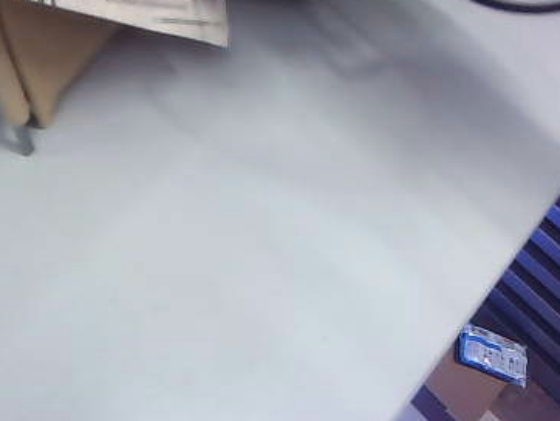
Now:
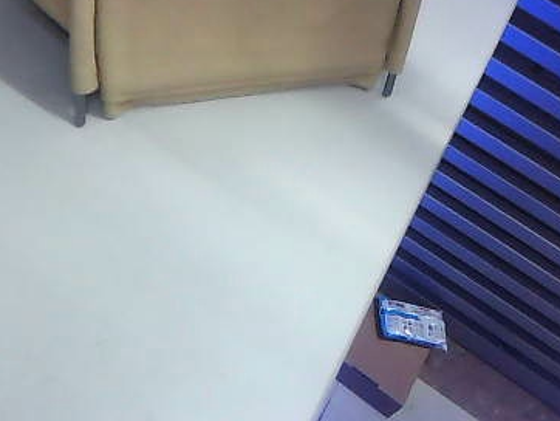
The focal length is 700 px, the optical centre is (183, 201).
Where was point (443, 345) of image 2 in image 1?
[521, 381]
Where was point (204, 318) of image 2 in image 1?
[315, 285]
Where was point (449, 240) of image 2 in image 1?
[546, 274]
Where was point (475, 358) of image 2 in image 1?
[552, 401]
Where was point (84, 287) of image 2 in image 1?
[204, 234]
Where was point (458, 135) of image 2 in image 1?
out of view
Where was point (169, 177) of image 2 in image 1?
[296, 145]
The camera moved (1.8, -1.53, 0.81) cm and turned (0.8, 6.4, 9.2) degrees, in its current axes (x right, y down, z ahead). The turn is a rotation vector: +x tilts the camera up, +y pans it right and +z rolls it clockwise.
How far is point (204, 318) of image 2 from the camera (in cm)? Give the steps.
In image 1: (315, 285)
Lens distortion: small
With the camera's turn undone = (315, 285) rotated by (-0.8, -6.4, -9.2) degrees = (248, 278)
Parallax in x = 248 - 204 = 44 px
Pixels from centre = 248 - 183 = 65 px
Depth = (focal length * move right - pixels from centre * move ahead) / parallax = (700 * 1.8 - 65 * 0.81) / 44 = (1260 - 52.65) / 44 = 1207.35 / 44 = 27.4 cm
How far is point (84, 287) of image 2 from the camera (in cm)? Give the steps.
In image 1: (204, 234)
Lens distortion: small
With the camera's turn undone = (204, 234) rotated by (-0.8, -6.4, -9.2) degrees = (132, 246)
Parallax in x = 132 - 84 = 48 px
Pixels from centre = 132 - 183 = -51 px
Depth = (focal length * move right - pixels from centre * move ahead) / parallax = (700 * 1.8 - (-51) * 0.81) / 48 = (1260 - (-41.31)) / 48 = 1301.31 / 48 = 27.1 cm
